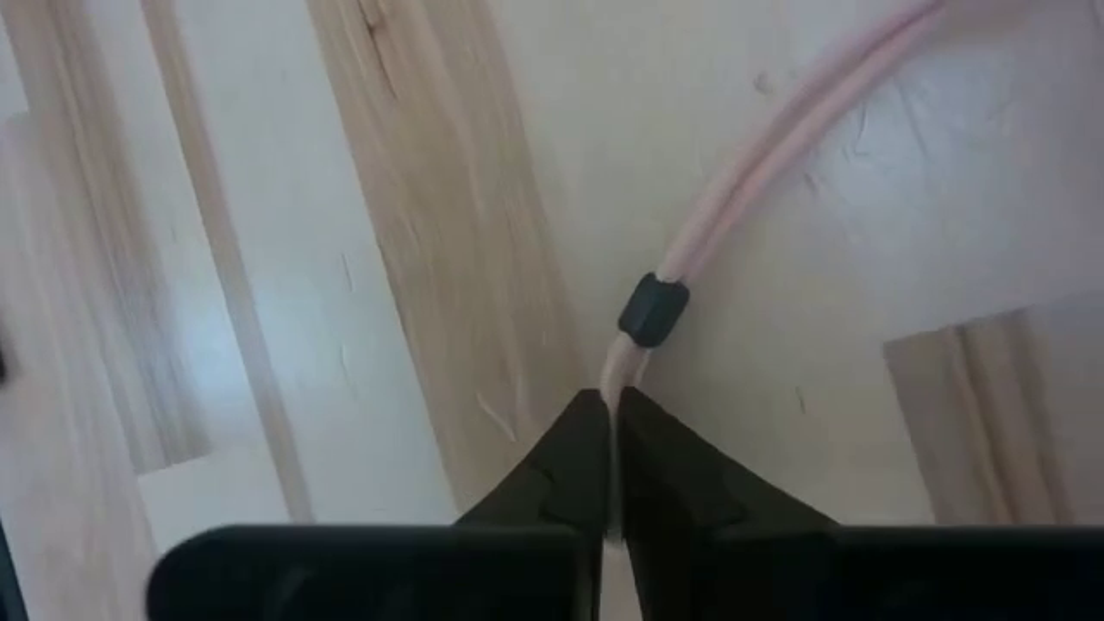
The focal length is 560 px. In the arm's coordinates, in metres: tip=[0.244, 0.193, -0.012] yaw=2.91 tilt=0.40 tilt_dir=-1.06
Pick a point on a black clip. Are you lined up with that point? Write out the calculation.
Black clip: pixel (656, 311)
Spot straight below the gripper: (608, 407)
Gap right in the image ~ 0.010 m
Gap up in the image ~ 0.019 m
Image right, in the arm's axes = (cos(yaw), sin(yaw)) = (cos(2.91), sin(2.91)) = (-0.973, 0.230)
Image up, in the arm's axes = (-sin(yaw), cos(yaw)) = (-0.230, -0.973)
Move = gap right * image right + gap up * image up = 0.010 * (-0.973, 0.230) + 0.019 * (-0.230, -0.973) = (-0.014, -0.016) m
Goal = tip + move = (0.244, 0.193) + (-0.014, -0.016) = (0.230, 0.177) m
Distance to move = sqrt((-0.014)**2 + (-0.016)**2) = 0.021 m
Lined up (within 0.02 m)? 0.021 >= 0.02, so no
